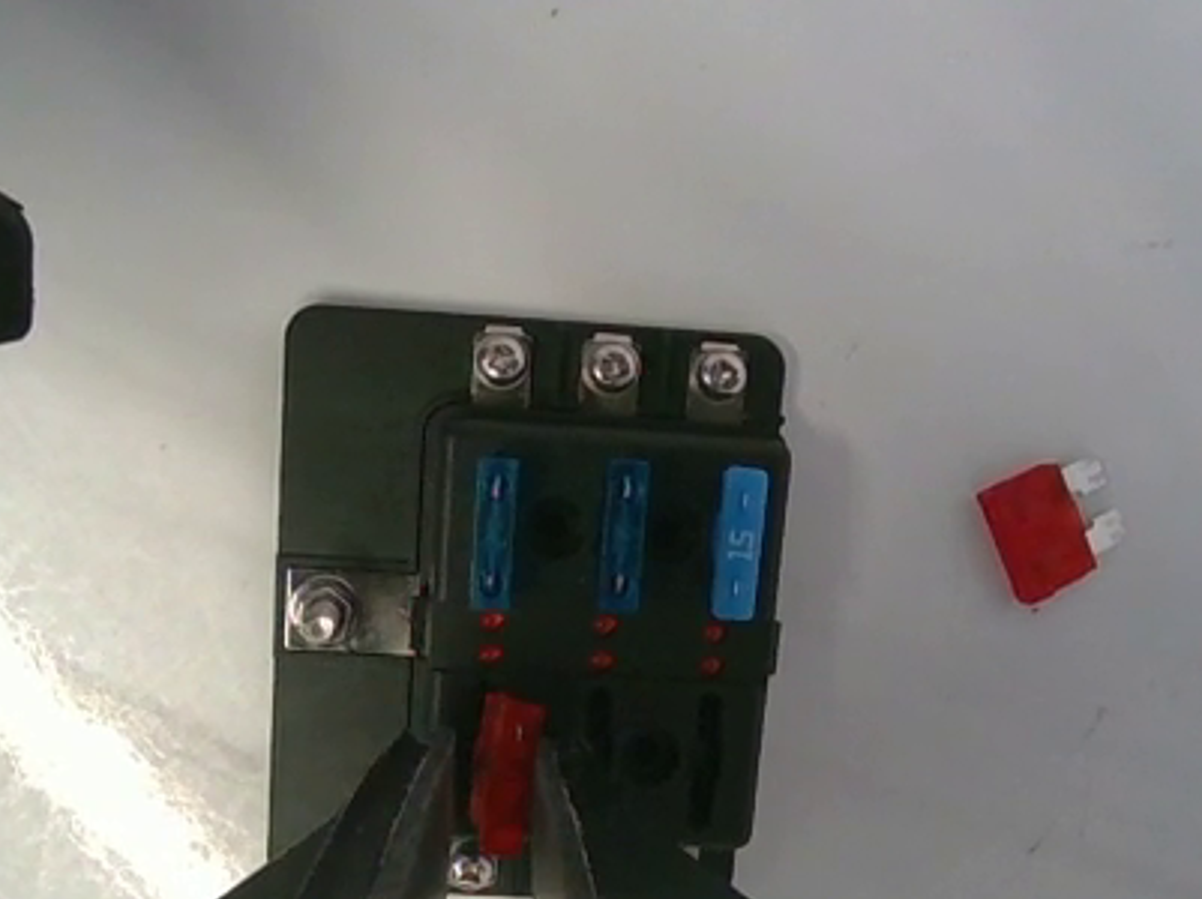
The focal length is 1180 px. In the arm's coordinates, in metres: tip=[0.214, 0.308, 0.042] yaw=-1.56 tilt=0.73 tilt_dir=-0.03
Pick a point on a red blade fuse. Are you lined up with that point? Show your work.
Red blade fuse: pixel (1047, 534)
Where the gripper would land if lowered straight down: (467, 749)
Error right in the picture ≈ 0.086 m
Error up in the picture ≈ 0.026 m
Picture right, in the arm's axes = (cos(yaw), sin(yaw)) = (cos(-1.56), sin(-1.56)) = (0.011, -1.000)
Picture up, in the arm's axes = (-sin(yaw), cos(yaw)) = (1.000, 0.011)
Move = error right × picture right + error up × picture up = 0.086 × (0.011, -1.000) + 0.026 × (1.000, 0.011) = (0.027, -0.086) m
Goal = tip + move = (0.214, 0.308) + (0.027, -0.086) = (0.241, 0.222) m
Length of the move = √(0.027² + (-0.086)²) = 0.090 m
Lined up (within 0.02 m)? 0.090 ≥ 0.02, so no
